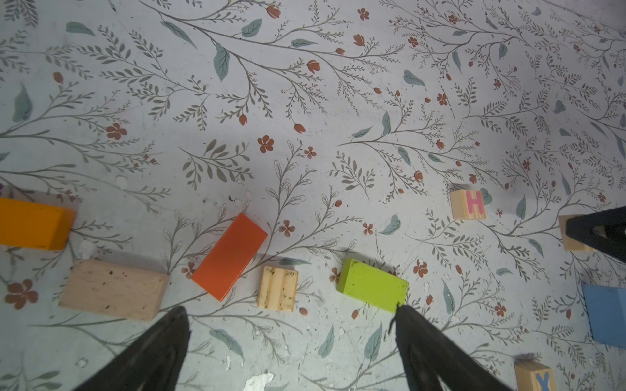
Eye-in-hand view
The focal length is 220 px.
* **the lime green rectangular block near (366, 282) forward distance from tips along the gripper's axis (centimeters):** 8.0
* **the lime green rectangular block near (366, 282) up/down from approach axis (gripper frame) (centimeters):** 6.8 down
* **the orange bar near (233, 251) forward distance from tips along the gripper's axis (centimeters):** 7.9
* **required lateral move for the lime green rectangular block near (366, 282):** right
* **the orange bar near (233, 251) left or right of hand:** left
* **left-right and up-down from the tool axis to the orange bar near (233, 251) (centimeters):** 4.8 left; 3.2 down
